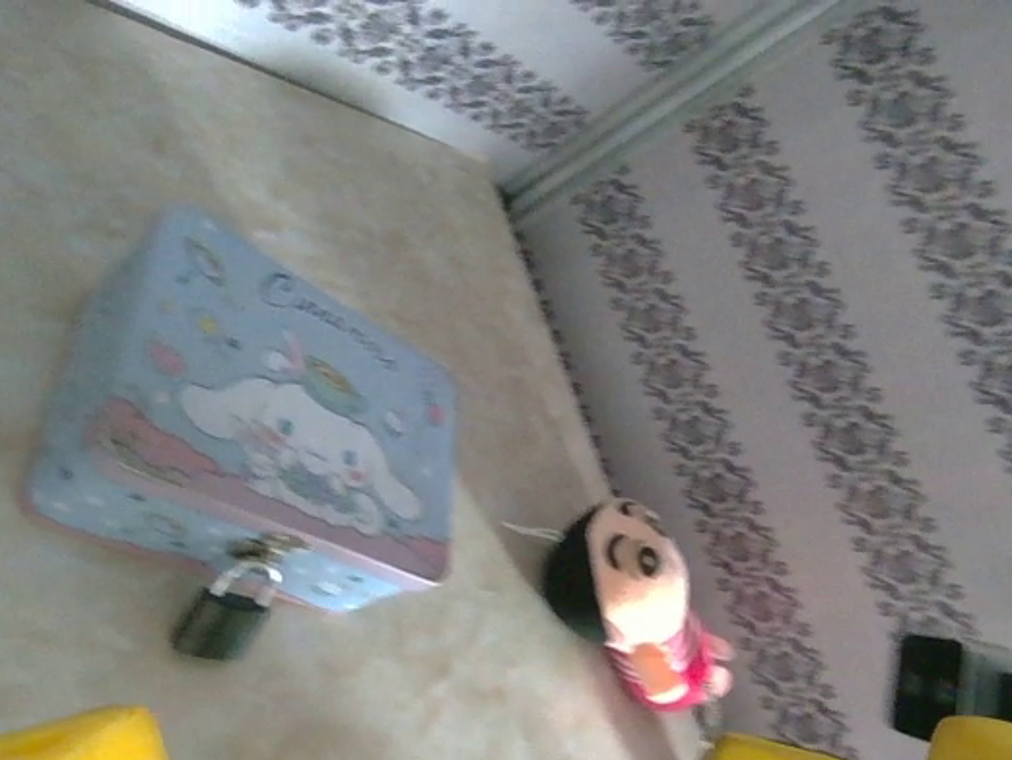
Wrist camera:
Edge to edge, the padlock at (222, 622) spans 3.1 cm.
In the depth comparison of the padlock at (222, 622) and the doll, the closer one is the padlock.
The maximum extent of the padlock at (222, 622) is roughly 4.8 cm.
